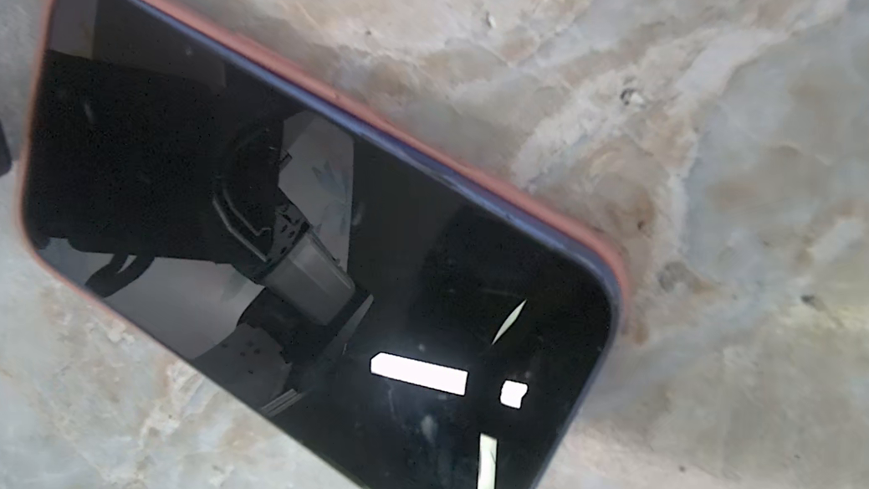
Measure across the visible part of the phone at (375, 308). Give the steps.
Real size ≈ 14.7 cm
Endpoints: (29, 116), (572, 417)
Size in the image = √((572 - 29)² + (417 - 116)²) = 621 px
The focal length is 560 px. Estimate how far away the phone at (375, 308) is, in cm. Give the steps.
Distance = focal length · real size / size in the image = 560 · 14.7 / 621 = 13.3 cm
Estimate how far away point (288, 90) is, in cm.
12.1
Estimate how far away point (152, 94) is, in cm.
12.9
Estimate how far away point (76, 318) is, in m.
0.163
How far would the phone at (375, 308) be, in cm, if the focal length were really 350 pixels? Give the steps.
Distance = focal length · real size / size in the image = 350 · 14.7 / 621 = 8.3 cm
